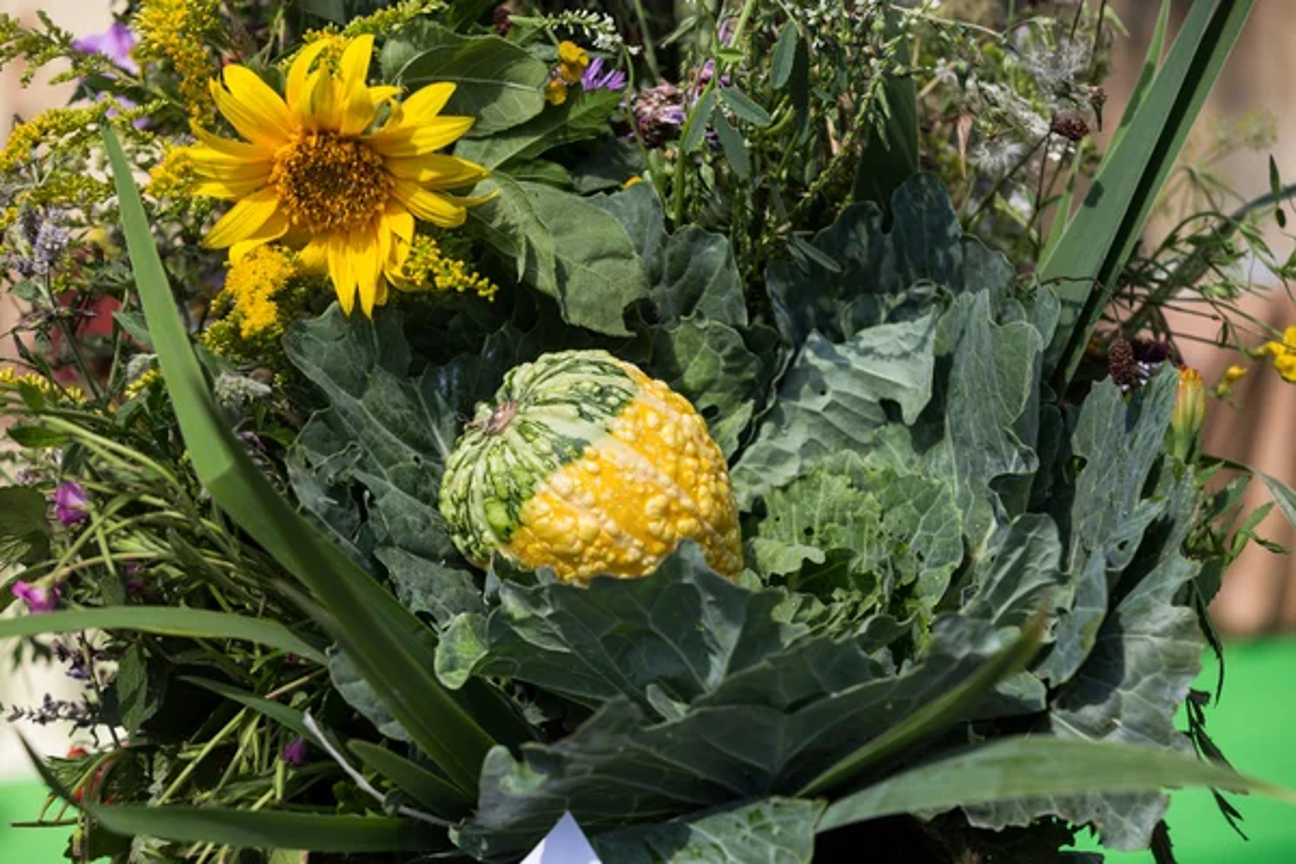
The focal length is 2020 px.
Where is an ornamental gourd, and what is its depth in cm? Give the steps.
Pixel: (588, 474)
Edges: (450, 456), (731, 493)
Size in pixels = √((731 − 450)² + (493 − 456)²) = 283 px
Real size ≈ 10.8 cm
Depth = focal length × real size ÷ size in pixels = 2020 × 10.8 ÷ 283 = 77.1 cm
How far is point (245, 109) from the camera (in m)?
0.755
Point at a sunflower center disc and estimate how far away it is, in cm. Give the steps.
Pixel: (331, 182)
Edges: (271, 173), (389, 193)
Size in pixels = √((389 − 271)² + (193 − 173)²) = 120 px
Real size ≈ 4.6 cm
Depth = focal length × real size ÷ size in pixels = 2020 × 4.6 ÷ 120 = 77.4 cm
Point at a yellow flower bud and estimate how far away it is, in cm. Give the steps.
Pixel: (1186, 415)
Edges: (1182, 461), (1191, 368)
Size in pixels = √((1191 − 1182)² + (461 − 368)²) = 93 px
Real size ≈ 3.7 cm
Depth = focal length × real size ÷ size in pixels = 2020 × 3.7 ÷ 93 = 80.4 cm
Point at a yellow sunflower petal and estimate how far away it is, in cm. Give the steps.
Pixel: (420, 137)
Edges: (370, 145), (471, 126)
Size in pixels = √((471 − 370)² + (145 − 126)²) = 103 px
Real size ≈ 4.0 cm
Depth = focal length × real size ÷ size in pixels = 2020 × 4.0 ÷ 103 = 78.4 cm
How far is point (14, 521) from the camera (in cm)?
77.2
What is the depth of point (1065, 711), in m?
0.740
